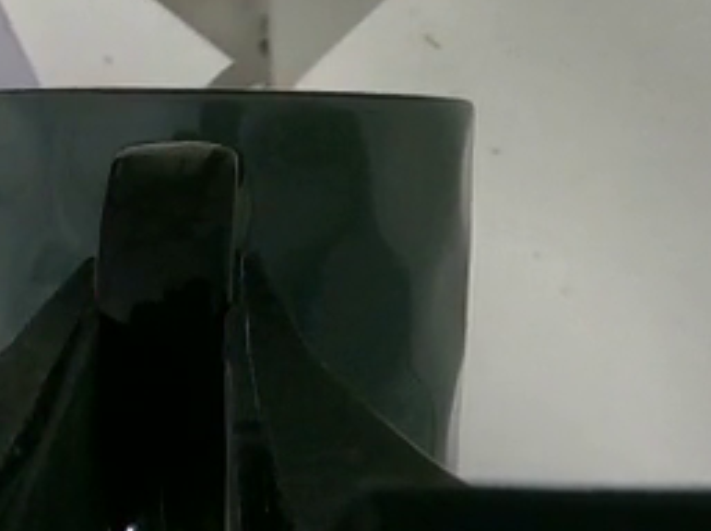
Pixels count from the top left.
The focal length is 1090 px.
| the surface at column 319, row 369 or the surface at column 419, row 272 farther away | the surface at column 419, row 272 |
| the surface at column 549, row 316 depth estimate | 18.8 inches |
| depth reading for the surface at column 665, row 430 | 18.8 inches |
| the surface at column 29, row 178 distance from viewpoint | 6.1 inches |
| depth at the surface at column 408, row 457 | 3.3 inches |
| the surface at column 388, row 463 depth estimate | 3.3 inches |
